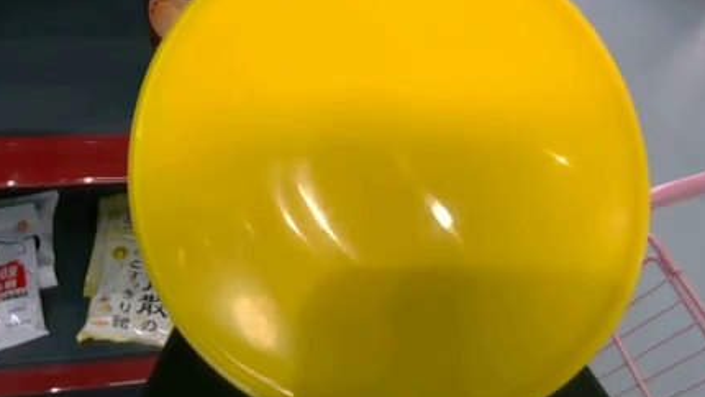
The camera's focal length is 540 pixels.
From the lens, point 66,376 is about 702 millimeters away.
The camera sees point 658,122 at a depth of 2086 millimeters.
Between point 46,112 and point 54,278, the one that lies farther from the camera is point 54,278.
